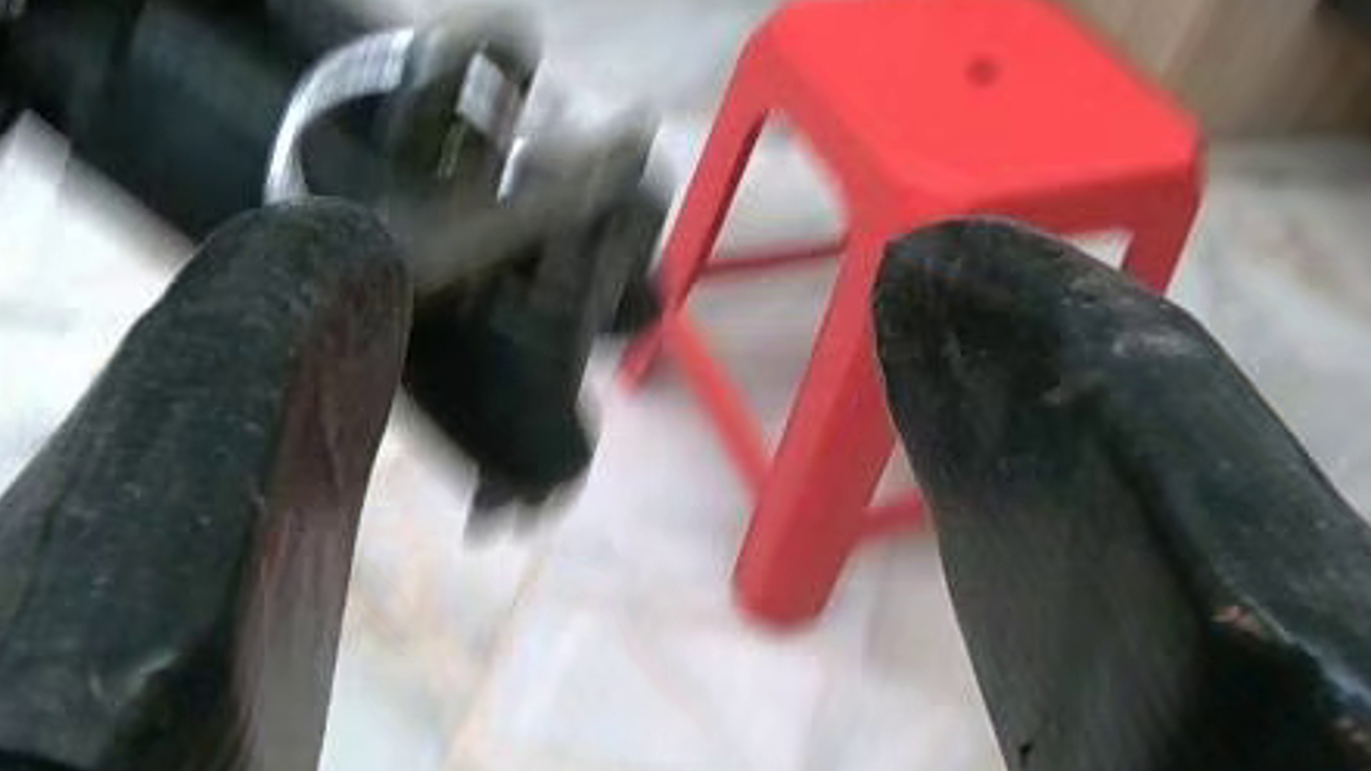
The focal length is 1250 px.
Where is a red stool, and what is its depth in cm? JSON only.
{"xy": [962, 97], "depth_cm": 87.4}
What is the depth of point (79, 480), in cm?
6.0
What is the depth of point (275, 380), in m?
0.07
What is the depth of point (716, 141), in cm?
101.9
